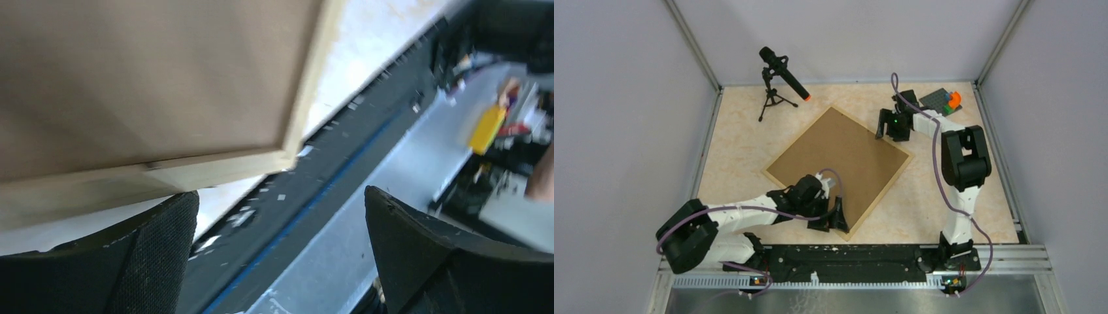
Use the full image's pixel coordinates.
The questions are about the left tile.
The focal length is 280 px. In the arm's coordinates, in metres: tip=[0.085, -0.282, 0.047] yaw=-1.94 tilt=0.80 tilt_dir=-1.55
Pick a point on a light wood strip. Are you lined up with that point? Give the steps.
Light wood strip: at (216, 172)
Where the gripper would land if lowered vertically: (241, 165)
Error right in the picture ≈ -0.017 m
Error up in the picture ≈ 0.004 m
Picture right, in the arm's axes = (cos(yaw), sin(yaw)) = (cos(-1.94), sin(-1.94)) = (-0.361, -0.933)
Picture up, in the arm's axes = (-sin(yaw), cos(yaw)) = (0.933, -0.361)
Move = error right * picture right + error up * picture up = -0.017 * (-0.361, -0.933) + 0.004 * (0.933, -0.361) = (0.010, 0.014) m
New position = tip + move = (0.085, -0.282) + (0.010, 0.014) = (0.095, -0.268) m
Length of the move = sqrt(0.010^2 + 0.014^2) = 0.017 m
Lined up (within 0.02 m)? 0.017 < 0.02, so yes
